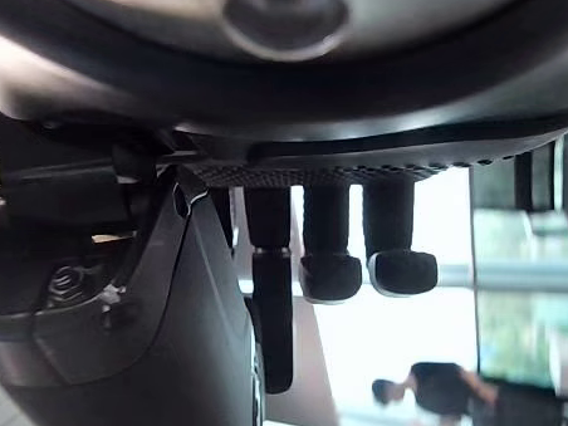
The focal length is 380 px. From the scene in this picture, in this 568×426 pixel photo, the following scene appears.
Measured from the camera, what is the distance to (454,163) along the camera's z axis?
0.081 metres

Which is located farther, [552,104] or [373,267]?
[373,267]

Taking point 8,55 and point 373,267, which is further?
point 373,267

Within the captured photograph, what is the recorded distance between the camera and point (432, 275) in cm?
13.8

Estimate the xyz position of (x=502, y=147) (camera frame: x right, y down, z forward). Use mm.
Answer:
(38, -11, 70)

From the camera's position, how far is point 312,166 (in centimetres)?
8.2

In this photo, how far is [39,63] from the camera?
4.5cm

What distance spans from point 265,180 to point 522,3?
0.059 m

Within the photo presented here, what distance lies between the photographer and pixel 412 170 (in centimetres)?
9.1

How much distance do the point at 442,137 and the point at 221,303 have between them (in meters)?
0.050

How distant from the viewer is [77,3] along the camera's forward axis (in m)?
0.044

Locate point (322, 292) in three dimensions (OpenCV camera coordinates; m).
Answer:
(0.014, 0.029, 0.139)

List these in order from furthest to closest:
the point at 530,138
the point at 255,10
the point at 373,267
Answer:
1. the point at 373,267
2. the point at 530,138
3. the point at 255,10

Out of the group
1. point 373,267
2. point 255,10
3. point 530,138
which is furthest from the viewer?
point 373,267

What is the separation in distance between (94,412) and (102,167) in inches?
1.54

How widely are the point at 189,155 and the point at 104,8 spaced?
2.7cm

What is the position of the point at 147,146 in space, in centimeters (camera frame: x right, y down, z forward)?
(-2.2, -1.1, 6.0)

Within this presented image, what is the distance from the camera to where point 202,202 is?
0.241 feet

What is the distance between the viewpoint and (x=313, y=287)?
139 millimetres

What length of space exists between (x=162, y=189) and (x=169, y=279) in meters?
0.015

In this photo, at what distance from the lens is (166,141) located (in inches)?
2.44

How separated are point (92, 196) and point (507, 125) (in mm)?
67
